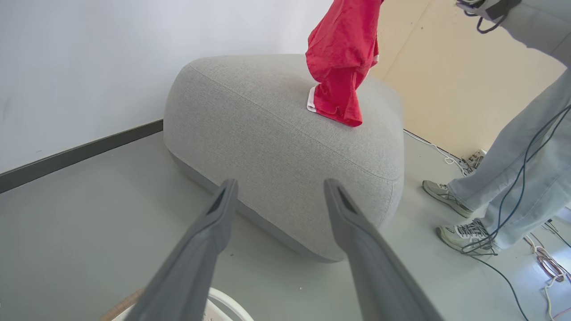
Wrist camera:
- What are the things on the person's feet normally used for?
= They are shoes, worn to protect and support the feet when walking.
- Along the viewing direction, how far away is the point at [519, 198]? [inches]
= 28.6
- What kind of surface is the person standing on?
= The person is standing on a smooth grey floor indoors.
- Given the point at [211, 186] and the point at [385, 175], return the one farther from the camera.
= point at [211, 186]
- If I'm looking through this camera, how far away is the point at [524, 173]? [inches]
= 29.3
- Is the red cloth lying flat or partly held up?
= The red cloth is partly held up, with its lower end resting on the grey padded piece.
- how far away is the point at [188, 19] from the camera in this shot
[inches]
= 23.6
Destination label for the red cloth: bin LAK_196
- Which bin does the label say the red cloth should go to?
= Bin LAK_196
